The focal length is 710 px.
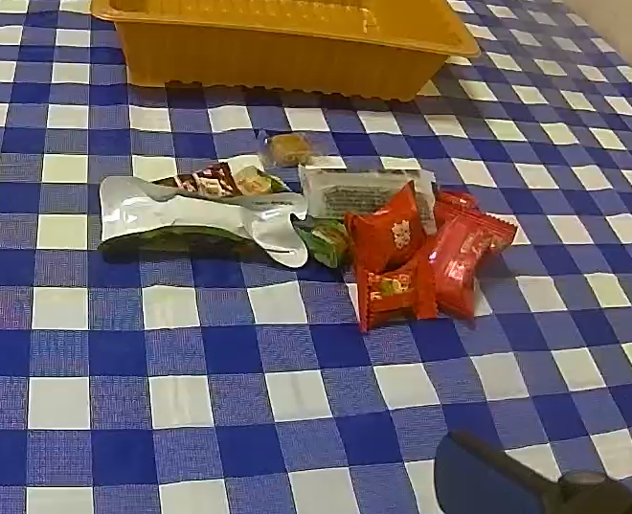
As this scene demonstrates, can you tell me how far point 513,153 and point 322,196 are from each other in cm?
19.4

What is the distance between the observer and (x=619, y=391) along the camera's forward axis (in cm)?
37.8

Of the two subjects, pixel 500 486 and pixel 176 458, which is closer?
pixel 500 486

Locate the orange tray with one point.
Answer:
[275, 7]

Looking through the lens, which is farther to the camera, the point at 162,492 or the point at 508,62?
the point at 508,62

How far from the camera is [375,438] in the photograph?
32.4 cm

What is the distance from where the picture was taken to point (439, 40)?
534 mm

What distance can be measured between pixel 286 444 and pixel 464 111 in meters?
0.344

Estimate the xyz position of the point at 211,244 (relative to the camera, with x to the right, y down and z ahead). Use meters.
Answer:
(-0.058, -0.007, 0.391)

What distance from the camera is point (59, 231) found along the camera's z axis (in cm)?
37.5

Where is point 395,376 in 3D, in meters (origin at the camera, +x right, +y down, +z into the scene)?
(0.041, 0.059, 0.353)

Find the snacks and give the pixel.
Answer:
[308,232]

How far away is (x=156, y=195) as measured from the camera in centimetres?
38.6

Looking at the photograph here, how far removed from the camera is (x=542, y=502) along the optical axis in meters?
0.100

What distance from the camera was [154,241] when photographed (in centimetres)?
38.4

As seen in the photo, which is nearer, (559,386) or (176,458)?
(176,458)

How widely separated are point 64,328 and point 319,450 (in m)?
0.135

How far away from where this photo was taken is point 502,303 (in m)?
0.409

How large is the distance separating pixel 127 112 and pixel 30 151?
78 millimetres
